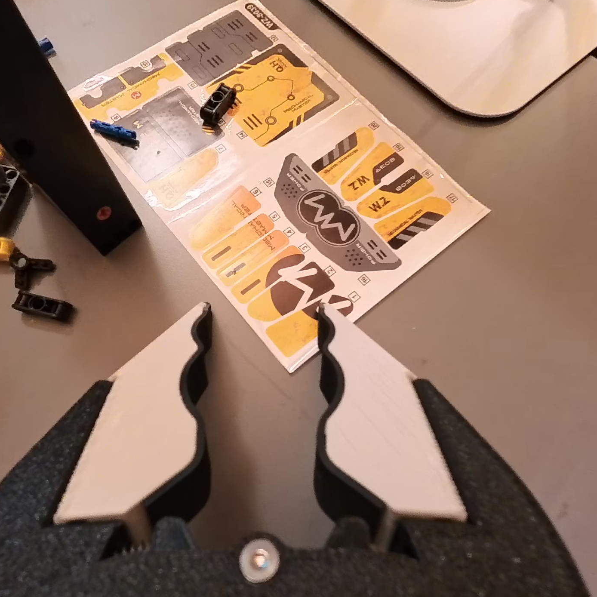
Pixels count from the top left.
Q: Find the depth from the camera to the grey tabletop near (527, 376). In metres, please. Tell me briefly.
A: Roughly 0.156 m from the viewpoint.
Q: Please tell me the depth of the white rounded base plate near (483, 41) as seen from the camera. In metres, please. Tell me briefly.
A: Maybe 0.228 m.
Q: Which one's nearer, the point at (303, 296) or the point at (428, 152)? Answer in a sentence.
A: Pretty sure it's the point at (303, 296).
